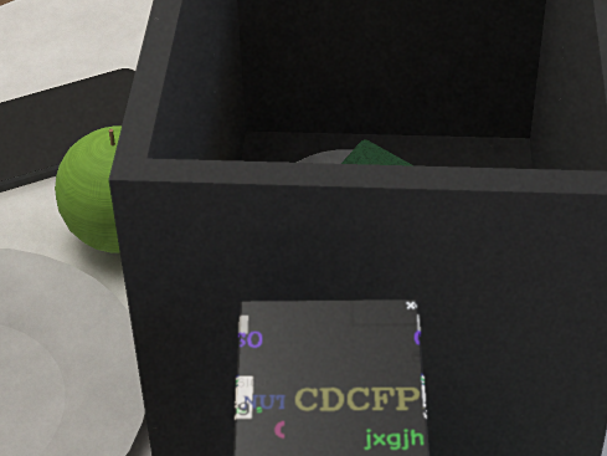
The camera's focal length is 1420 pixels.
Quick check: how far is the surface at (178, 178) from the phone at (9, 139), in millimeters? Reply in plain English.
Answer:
Close to 375 mm.
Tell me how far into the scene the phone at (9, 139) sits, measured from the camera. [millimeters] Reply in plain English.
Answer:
I'd say 879 mm.
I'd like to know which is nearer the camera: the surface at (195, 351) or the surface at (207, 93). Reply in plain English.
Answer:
That would be the surface at (195, 351).
